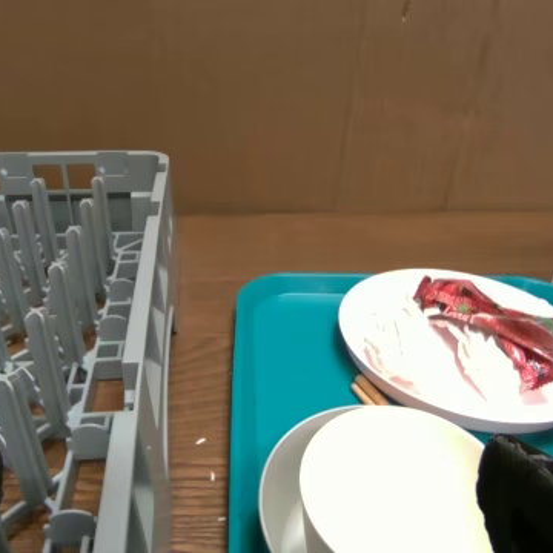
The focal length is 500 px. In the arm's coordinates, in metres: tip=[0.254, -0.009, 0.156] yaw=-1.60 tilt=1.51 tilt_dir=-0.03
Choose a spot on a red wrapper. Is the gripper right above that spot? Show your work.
Red wrapper: pixel (533, 337)
Spot straight below the gripper: below the image
Gap right in the image ≈ 0.201 m
Gap up in the image ≈ 0.208 m
Image right, in the arm's axes = (cos(yaw), sin(yaw)) = (cos(-1.60), sin(-1.60)) = (-0.029, -1.000)
Image up, in the arm's axes = (-sin(yaw), cos(yaw)) = (1.000, -0.029)
Move = gap right × image right + gap up × image up = 0.201 × (-0.029, -1.000) + 0.208 × (1.000, -0.029) = (0.202, -0.207) m
Target = tip + move = (0.254, -0.009) + (0.202, -0.207) = (0.456, -0.216) m
Distance to move = √(0.202² + (-0.207)²) = 0.289 m
Lined up (within 0.02 m)? 0.289 ≥ 0.02, so no
